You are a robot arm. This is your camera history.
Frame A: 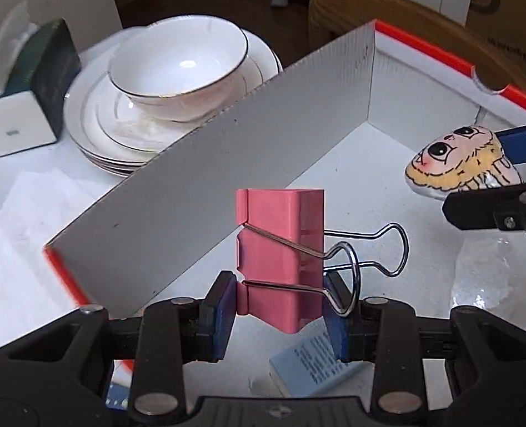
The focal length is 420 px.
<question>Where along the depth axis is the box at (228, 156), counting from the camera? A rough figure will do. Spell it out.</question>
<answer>ten inches</answer>
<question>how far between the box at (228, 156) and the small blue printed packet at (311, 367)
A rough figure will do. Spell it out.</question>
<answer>five inches</answer>
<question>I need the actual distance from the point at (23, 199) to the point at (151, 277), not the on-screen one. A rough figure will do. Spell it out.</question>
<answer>seven inches</answer>
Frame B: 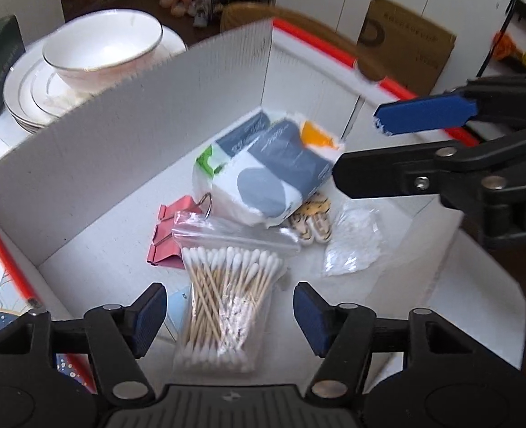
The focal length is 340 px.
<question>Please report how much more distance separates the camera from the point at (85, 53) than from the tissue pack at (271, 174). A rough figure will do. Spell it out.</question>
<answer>two inches</answer>
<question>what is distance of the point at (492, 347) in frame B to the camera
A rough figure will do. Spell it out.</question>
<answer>ten inches</answer>
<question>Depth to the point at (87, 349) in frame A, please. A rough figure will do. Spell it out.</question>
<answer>three inches</answer>
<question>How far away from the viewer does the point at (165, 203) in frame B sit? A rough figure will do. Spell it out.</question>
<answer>eleven inches</answer>
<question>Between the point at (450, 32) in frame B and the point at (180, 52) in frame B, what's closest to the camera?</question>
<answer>the point at (180, 52) in frame B</answer>
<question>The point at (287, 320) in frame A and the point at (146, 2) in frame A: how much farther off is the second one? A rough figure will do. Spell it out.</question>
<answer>seventy-nine inches</answer>
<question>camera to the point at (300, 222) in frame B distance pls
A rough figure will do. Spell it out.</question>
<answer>ten inches</answer>
